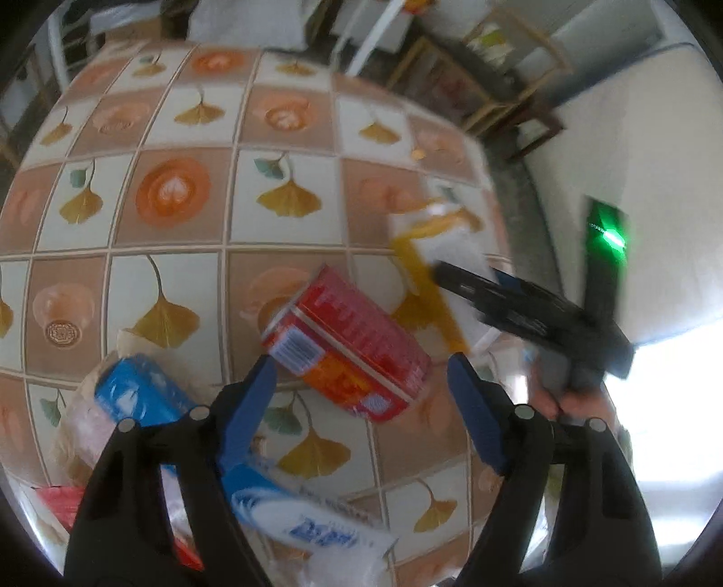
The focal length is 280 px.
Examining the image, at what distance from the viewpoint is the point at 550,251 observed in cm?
128.3

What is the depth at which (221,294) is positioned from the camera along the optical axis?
0.17 m

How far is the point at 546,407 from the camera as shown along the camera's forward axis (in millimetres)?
164

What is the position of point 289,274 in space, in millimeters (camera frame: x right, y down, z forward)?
(-53, -10, 196)

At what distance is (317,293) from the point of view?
0.447 ft

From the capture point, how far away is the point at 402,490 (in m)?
0.18

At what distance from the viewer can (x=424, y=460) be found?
19.9 cm

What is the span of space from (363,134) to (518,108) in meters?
1.17

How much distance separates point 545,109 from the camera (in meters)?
0.87

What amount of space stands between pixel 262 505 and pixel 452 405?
0.586 feet

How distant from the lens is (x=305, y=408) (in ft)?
0.58

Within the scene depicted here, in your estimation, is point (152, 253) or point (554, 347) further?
point (152, 253)

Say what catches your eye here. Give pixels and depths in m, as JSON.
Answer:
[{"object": "tablecloth", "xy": [181, 136], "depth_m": 0.182}]

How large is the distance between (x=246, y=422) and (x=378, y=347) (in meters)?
0.08

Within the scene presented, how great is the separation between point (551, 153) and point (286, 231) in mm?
1750

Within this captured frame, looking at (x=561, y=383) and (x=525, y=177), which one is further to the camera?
(x=525, y=177)

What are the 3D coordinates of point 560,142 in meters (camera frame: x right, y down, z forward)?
(1.170, -0.861, 1.169)

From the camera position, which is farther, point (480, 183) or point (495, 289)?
point (480, 183)
